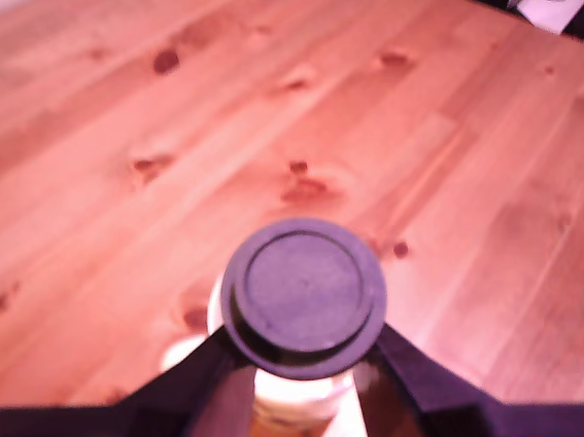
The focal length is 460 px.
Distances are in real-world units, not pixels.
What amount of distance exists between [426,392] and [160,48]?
0.494 metres

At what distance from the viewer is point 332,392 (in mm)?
206

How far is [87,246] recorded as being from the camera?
1.124 ft

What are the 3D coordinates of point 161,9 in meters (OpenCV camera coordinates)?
(-0.154, -0.246, 0.543)

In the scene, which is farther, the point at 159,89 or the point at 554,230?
the point at 159,89

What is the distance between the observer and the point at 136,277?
0.328 m

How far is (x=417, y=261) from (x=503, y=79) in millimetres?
243

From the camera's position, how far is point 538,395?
28.3cm

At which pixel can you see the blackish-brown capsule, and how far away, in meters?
(304, 292), 0.097 meters

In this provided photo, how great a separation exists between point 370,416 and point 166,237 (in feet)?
0.892

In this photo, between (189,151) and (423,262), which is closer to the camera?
(423,262)

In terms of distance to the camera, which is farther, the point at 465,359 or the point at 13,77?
the point at 13,77

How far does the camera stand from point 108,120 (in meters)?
0.425

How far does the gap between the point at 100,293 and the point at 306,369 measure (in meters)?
0.264

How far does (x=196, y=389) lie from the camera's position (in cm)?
8.3

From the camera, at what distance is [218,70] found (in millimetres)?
473

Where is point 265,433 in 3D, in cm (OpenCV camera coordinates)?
(-1.5, 12.3, 26.8)

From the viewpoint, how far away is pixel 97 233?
0.350 m
